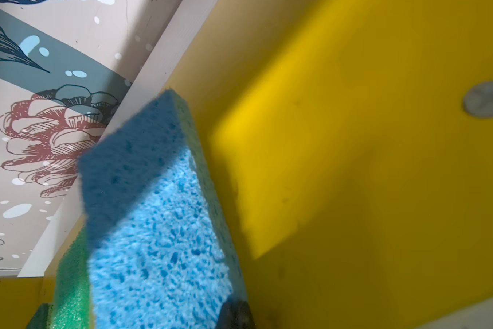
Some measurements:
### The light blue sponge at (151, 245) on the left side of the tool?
yes

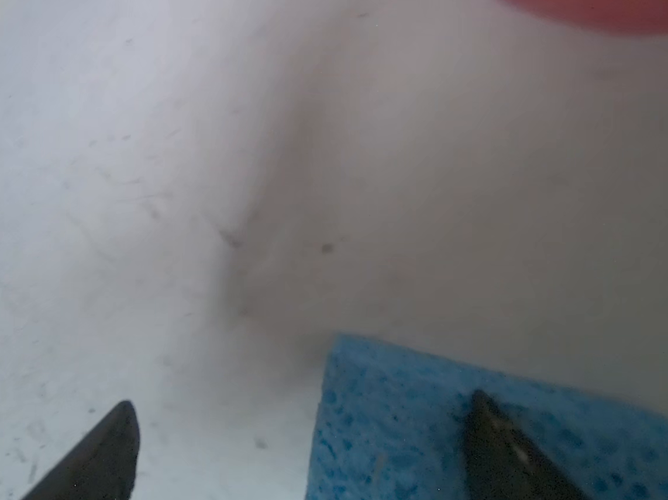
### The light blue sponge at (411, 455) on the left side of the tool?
no

